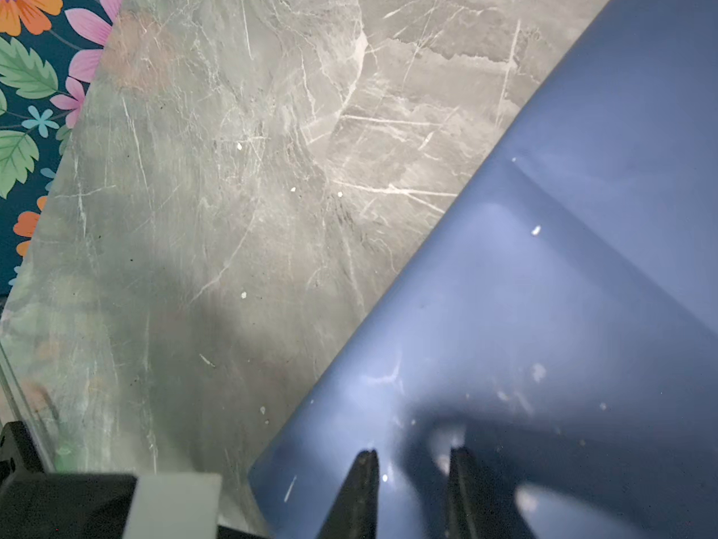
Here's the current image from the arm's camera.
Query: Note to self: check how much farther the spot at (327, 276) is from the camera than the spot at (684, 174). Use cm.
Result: 15.8
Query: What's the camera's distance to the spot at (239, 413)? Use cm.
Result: 25.9
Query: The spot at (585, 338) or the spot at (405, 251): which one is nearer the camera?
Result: spot at (585, 338)
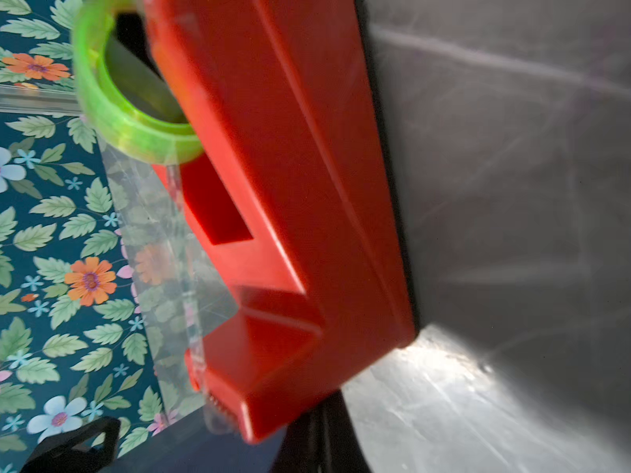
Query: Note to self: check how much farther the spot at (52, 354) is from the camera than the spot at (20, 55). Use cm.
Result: 12.7
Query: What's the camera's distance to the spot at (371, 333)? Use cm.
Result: 8.4
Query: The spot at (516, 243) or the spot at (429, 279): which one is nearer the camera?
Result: spot at (516, 243)
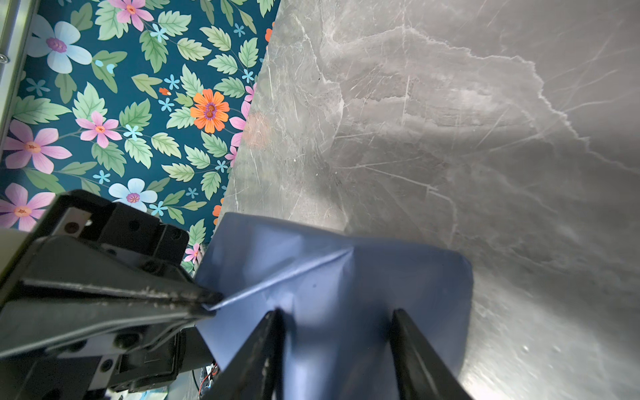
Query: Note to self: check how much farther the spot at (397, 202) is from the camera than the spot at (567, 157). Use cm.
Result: 7.9
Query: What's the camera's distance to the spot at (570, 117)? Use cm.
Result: 13.8
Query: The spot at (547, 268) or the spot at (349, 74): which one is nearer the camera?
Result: spot at (547, 268)
